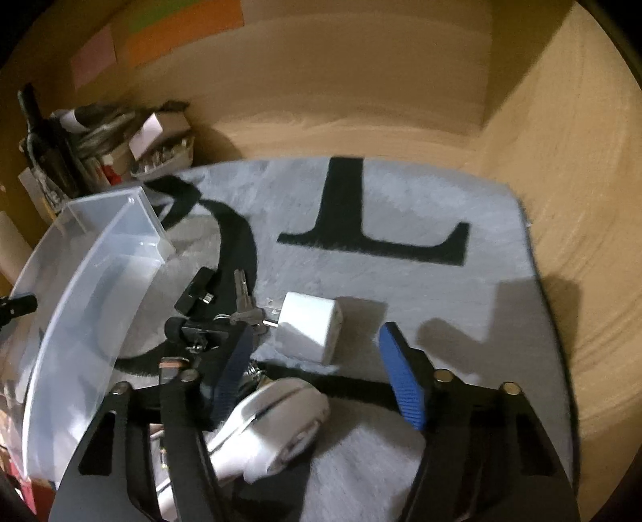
The white charger cube at [311, 325] and the small black gadget at [197, 289] are 106 mm apart.
The surface at [219, 245] and the surface at [435, 140] are 310 mm apart.
The surface at [348, 353] and the surface at [274, 276] are 82 mm apart.
The surface at [421, 186] and the surface at [341, 66] are 183 mm apart.
Measured from the camera, the small black gadget at [197, 289] is 180 mm away.
